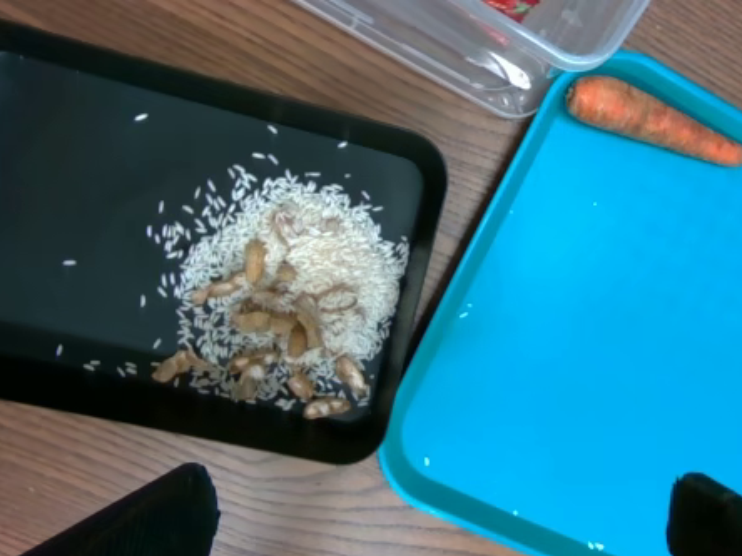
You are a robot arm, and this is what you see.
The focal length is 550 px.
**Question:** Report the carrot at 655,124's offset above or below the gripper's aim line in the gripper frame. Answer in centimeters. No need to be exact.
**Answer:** 3 cm up

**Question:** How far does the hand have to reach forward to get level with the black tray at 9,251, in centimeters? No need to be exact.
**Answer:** approximately 21 cm

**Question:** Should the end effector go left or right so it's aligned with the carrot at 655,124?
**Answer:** right

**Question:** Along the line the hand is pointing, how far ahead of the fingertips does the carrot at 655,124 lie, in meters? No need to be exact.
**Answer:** approximately 0.25 m

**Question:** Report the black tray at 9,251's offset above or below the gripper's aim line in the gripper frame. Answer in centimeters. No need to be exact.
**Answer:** 4 cm down

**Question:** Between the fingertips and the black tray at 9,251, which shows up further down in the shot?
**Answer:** the fingertips

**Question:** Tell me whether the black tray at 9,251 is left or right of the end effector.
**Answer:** left

